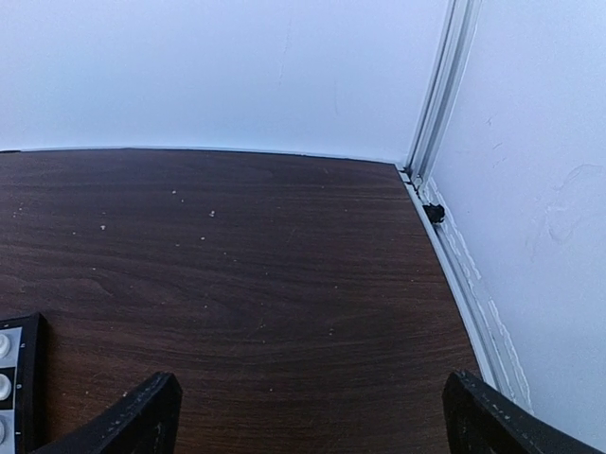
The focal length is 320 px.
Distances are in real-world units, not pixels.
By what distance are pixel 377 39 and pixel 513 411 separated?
15.73 inches

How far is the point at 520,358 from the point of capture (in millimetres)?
232

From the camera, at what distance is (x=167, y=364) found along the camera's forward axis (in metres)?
0.18

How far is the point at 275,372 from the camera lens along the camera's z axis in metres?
0.19

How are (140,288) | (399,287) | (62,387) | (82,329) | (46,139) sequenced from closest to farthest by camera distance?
(62,387) → (82,329) → (140,288) → (399,287) → (46,139)

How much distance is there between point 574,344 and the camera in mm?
173

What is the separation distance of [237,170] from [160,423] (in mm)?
319

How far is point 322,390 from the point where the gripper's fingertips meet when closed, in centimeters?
10.8

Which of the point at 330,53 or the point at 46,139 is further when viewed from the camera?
the point at 46,139

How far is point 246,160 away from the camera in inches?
15.42

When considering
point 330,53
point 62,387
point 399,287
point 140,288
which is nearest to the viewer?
point 62,387

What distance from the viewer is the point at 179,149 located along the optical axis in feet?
1.30

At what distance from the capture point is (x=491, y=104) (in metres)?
0.29

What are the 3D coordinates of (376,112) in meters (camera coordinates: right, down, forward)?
(0.092, -0.152, 0.409)

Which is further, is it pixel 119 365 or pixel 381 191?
pixel 381 191

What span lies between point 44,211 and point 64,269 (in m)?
0.11

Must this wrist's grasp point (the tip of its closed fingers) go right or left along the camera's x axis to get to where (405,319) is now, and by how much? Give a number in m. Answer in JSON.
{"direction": "right", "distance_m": 0.075}

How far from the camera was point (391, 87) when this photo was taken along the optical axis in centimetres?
38.7

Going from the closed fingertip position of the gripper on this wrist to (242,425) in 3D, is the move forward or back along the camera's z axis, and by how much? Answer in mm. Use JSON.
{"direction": "forward", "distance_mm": 70}

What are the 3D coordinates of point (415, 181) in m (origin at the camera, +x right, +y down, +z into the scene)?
(0.155, -0.063, 0.445)

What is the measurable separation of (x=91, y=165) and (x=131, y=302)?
245 mm

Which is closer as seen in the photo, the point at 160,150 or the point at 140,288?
the point at 140,288

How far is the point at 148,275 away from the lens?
23.8 centimetres

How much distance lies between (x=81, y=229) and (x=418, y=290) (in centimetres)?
32.4

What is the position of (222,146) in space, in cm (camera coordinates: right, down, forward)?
(-11.9, -10.9, 42.8)

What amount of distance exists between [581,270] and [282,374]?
231 mm

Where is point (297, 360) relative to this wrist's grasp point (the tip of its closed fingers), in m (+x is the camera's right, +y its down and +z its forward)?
(-0.008, 0.036, 0.110)
